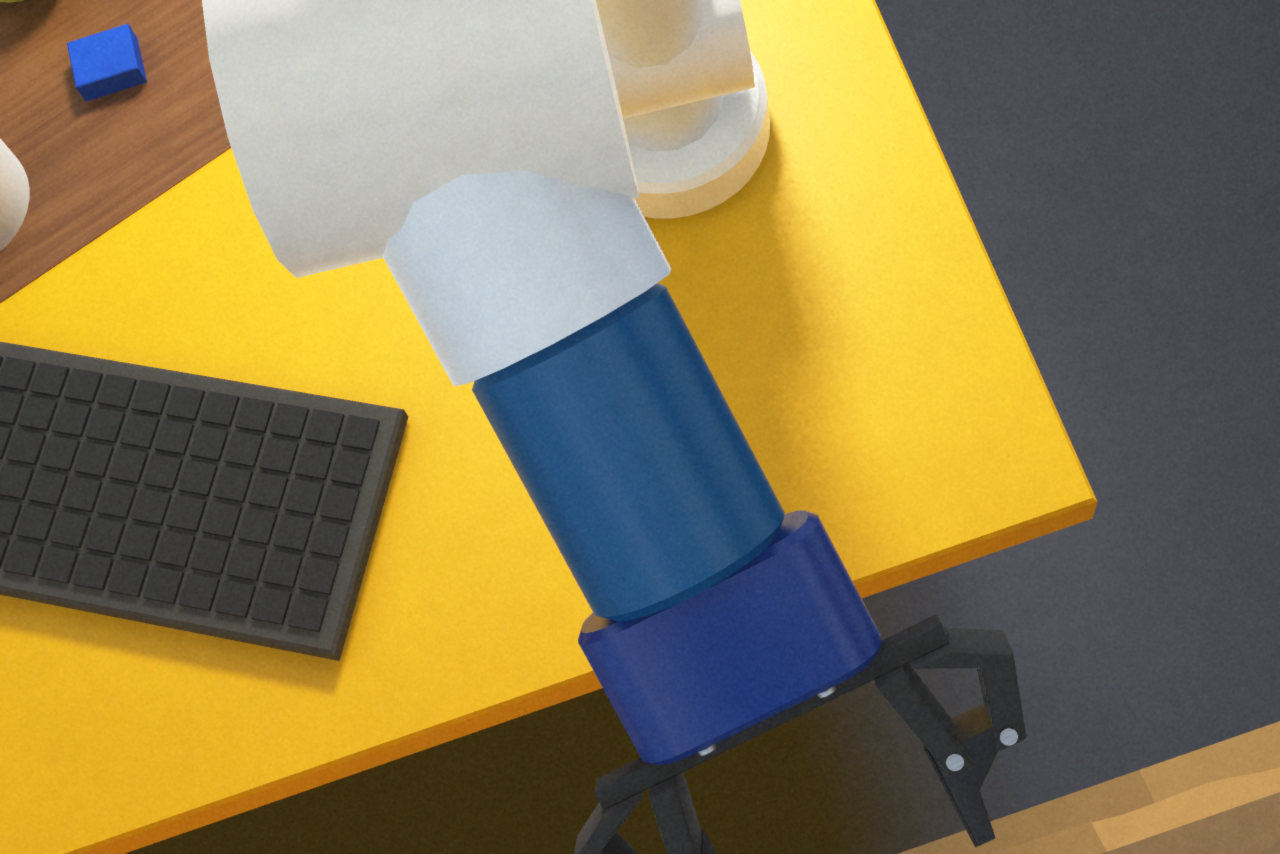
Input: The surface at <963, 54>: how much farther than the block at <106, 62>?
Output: 0.813 metres
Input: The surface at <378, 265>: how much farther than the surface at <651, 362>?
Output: 0.560 metres
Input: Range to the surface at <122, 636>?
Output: 0.969 metres
